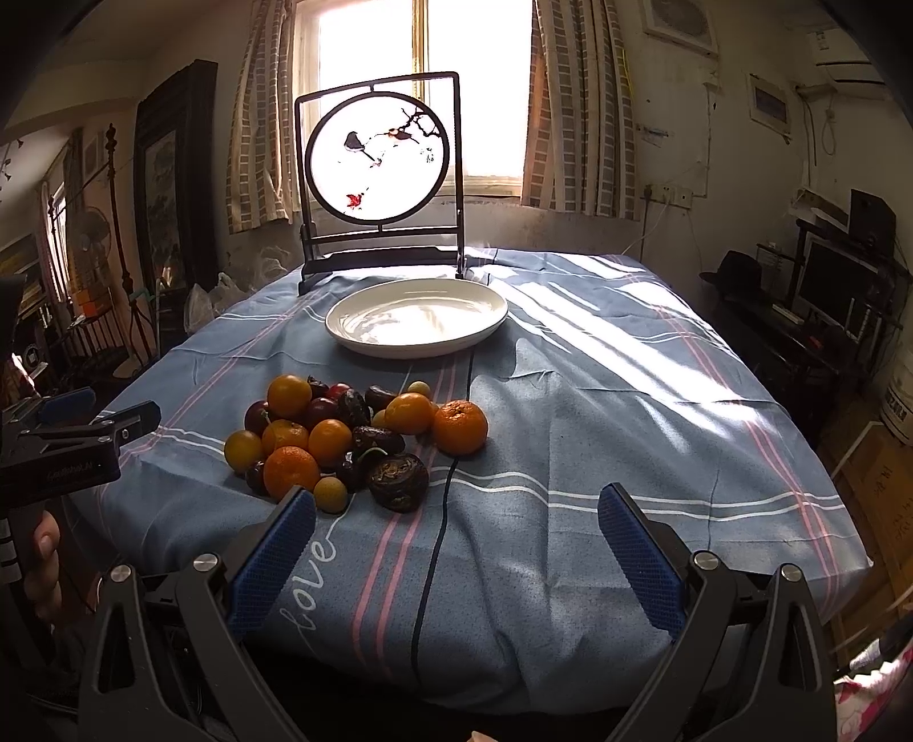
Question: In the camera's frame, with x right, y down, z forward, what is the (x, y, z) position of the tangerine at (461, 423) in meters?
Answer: (0.002, 0.027, 0.272)

